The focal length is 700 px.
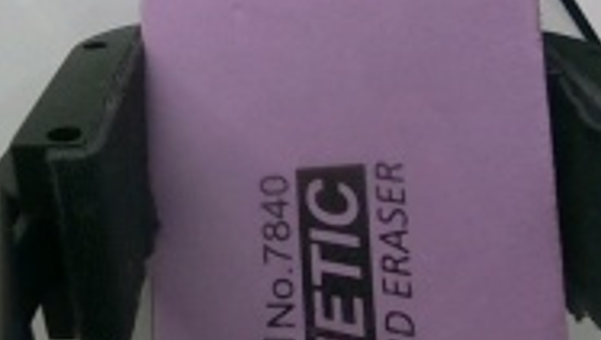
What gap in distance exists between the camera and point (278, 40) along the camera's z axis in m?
0.089

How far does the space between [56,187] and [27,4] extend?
4.5cm

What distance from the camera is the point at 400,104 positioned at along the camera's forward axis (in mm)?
85

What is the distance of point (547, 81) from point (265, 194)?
0.128 feet

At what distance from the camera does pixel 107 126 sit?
78 mm

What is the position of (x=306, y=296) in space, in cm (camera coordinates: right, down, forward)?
(0.1, 1.6, 9.0)

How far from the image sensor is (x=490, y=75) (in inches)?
3.25

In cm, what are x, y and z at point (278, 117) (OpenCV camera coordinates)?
(-0.3, -0.7, 8.9)

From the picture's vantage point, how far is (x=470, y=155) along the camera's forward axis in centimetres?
8.4

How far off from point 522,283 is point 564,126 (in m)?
0.021

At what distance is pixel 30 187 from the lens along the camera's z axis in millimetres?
76

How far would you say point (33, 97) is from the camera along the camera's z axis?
0.338 ft

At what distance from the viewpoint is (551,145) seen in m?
0.083

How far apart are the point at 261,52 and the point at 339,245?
27 mm

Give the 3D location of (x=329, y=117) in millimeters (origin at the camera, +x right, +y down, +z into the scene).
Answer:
(4, -7, 88)

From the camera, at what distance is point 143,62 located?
9.5 centimetres

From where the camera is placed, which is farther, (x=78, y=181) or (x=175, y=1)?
(x=175, y=1)

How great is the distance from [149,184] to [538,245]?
0.166 ft
